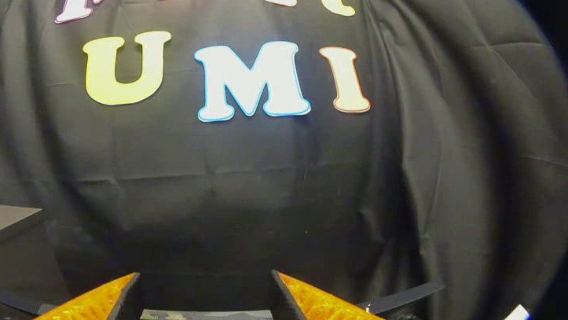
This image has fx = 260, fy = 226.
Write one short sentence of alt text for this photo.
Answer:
Colorful cut-out letters hang on a dark fabric backdrop above a robot gripper.
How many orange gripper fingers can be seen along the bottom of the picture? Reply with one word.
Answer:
Two
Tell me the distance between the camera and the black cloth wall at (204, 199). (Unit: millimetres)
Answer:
764 mm, roughly.
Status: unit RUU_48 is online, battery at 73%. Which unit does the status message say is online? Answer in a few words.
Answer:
RUU_48
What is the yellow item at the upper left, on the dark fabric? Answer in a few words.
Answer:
A cut-out letter U
